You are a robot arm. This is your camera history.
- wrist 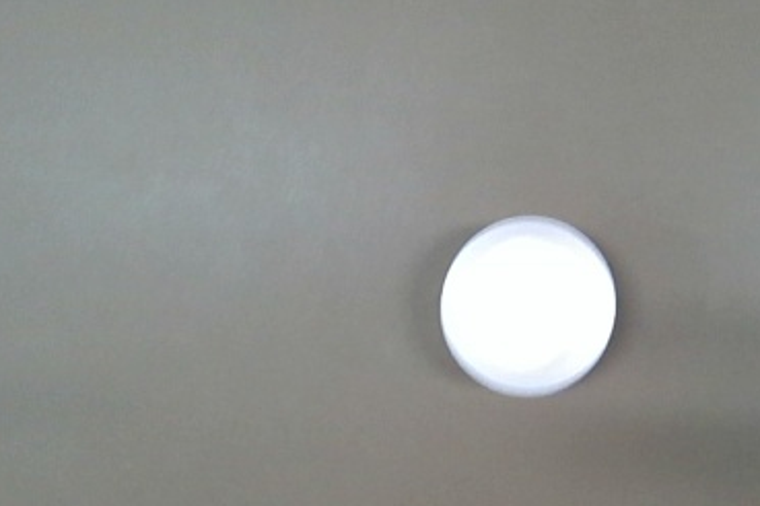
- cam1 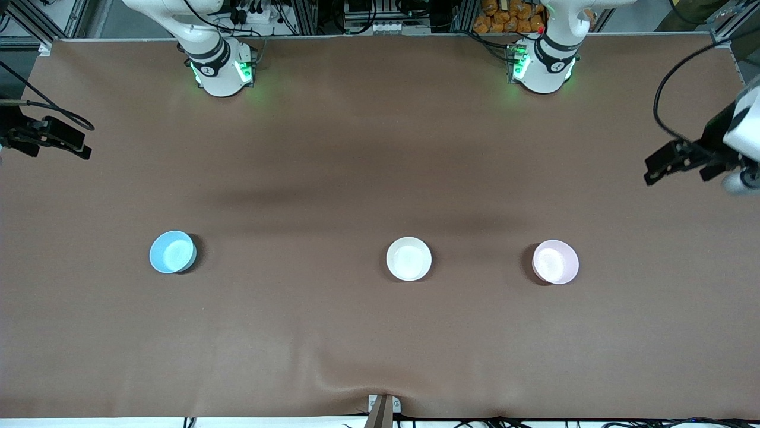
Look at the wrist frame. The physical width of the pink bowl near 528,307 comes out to 12.4 cm.
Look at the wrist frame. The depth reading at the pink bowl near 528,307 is 57.9 cm.
